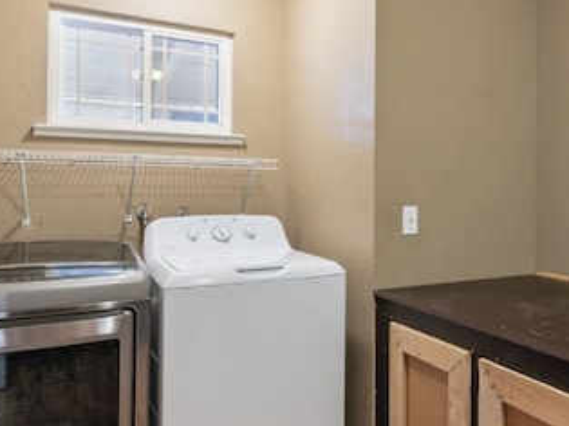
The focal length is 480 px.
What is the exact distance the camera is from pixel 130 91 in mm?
2476

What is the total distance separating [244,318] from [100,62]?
148cm

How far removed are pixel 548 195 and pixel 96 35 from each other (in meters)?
2.25

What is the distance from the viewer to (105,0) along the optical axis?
2330 millimetres

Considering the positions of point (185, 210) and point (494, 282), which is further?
point (185, 210)

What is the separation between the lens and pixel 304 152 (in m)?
2.44

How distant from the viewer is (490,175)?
6.61 feet

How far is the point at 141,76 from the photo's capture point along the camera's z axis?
2476mm

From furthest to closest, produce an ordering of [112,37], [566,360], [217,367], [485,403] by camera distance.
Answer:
1. [112,37]
2. [217,367]
3. [485,403]
4. [566,360]

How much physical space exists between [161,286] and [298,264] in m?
0.49

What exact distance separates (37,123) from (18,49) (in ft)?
1.07

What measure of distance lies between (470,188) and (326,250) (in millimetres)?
703

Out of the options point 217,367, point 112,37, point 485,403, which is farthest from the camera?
point 112,37

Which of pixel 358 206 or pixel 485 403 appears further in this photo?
pixel 358 206

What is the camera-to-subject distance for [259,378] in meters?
1.76

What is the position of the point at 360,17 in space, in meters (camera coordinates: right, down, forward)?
(0.31, -0.79, 1.87)

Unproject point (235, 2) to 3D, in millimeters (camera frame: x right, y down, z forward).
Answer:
(-242, -1114, 2534)

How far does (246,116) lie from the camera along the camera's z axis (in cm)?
260

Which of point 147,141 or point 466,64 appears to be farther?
point 147,141

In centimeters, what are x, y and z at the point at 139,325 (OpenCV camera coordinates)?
(-44, 35, 163)

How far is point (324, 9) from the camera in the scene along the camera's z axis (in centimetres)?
218

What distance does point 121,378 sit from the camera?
1628 mm

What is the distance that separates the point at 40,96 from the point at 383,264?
1.69 meters
